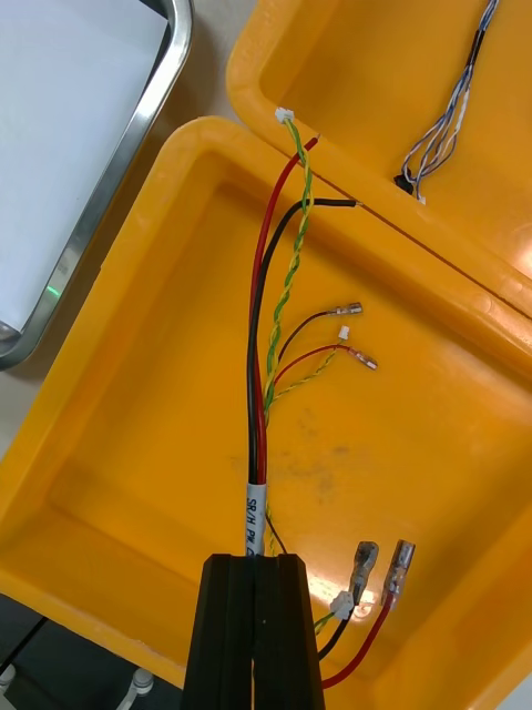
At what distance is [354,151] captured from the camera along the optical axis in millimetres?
261

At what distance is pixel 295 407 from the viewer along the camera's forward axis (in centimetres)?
30.1

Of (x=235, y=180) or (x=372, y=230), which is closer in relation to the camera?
(x=372, y=230)

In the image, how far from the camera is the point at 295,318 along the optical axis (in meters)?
0.29

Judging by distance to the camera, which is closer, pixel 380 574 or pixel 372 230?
pixel 372 230

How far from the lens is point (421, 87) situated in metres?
0.25

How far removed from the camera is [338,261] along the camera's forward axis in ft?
0.91

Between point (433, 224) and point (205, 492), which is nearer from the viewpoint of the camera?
point (433, 224)

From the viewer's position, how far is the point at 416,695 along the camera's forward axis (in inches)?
12.23

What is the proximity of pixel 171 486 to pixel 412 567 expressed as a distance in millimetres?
192

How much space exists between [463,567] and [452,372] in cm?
15.4

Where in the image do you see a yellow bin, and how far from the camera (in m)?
(133, 422), 0.310 m

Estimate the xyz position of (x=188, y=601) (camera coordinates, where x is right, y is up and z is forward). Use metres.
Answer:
(-0.051, -0.186, 0.327)

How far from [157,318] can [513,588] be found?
301 millimetres

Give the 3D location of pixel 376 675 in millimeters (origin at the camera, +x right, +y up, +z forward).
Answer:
(96, -258, 348)

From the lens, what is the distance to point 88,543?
31.9 centimetres

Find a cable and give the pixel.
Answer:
[258,422]

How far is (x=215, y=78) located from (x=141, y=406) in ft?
0.70

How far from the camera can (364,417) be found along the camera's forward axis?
0.30m
